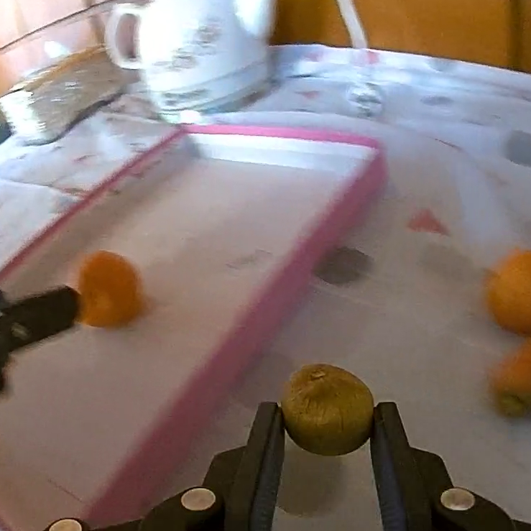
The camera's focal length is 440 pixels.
After rotating the picture a whole turn, is the white kettle on the left or right of the yellowish fruit located at (325, 406)?
left
Comparing closeness to the camera, which of these claims is a mistake: the yellowish fruit located at (325, 406) is nearer or the white kettle is nearer?
the white kettle is nearer
If the arm is centered on the white kettle and needs to be centered on the yellowish fruit located at (325, 406), does it move left or right in the camera view?
right
With a dark bar growing down from the image's top, would the yellowish fruit located at (325, 406) stay uncovered longer than the white kettle?
yes
Which direction should the yellowish fruit located at (325, 406) be pushed, toward the camera or away from the camera, so it ends up the same distance from the lens as the white kettle?
away from the camera
